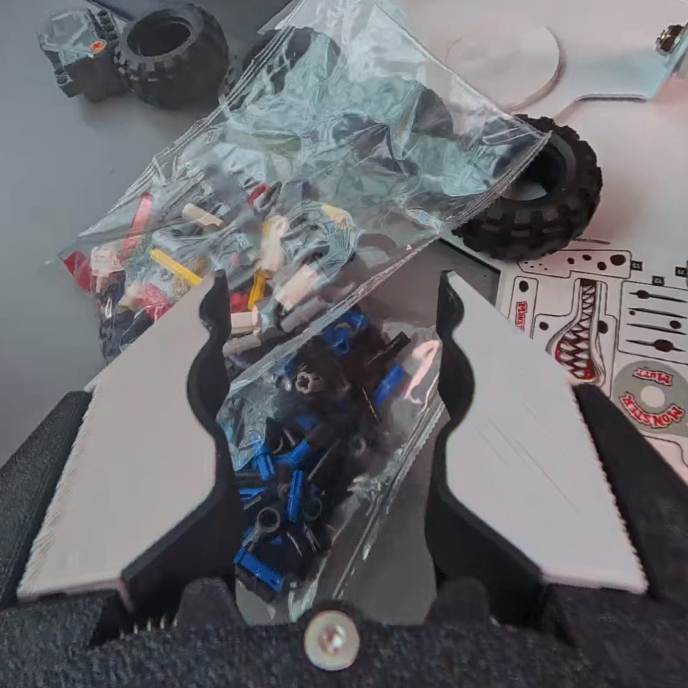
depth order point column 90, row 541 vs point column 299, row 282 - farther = point column 299, row 282
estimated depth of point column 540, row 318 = 18 cm
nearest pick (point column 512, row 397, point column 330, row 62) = point column 512, row 397
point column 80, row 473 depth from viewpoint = 7 cm
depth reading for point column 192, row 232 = 19 cm
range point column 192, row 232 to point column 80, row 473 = 13 cm
